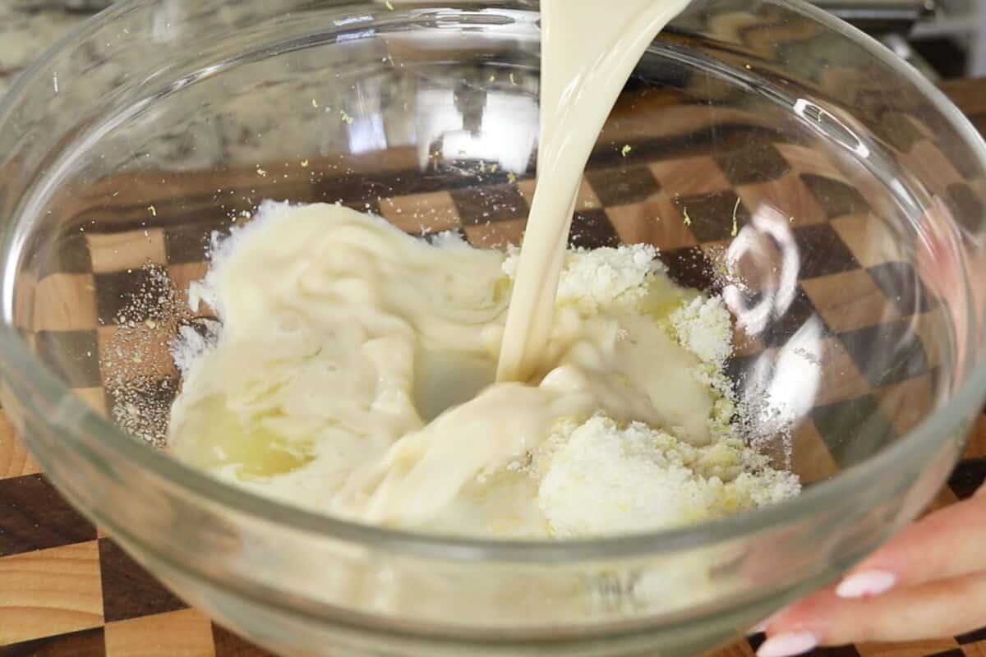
Length of the straight line joining the spot at pixel (578, 436) and the granulated sugar clump at pixel (646, 479) in centimetres?

Just about 2.1cm.

What's the z-distance of the granulated sugar clump at pixel (646, 479) from the camera in centimetres?

41.2cm.

Kindly provide the distance between the crumbly sugar mixture at pixel (428, 399) and the spot at pixel (0, 218). Give it in centimetres.

It's about 12.6cm.

Where along the depth axis is the crumbly sugar mixture at pixel (428, 399), counting from the camera in centimetres?

About 46.8cm from the camera.

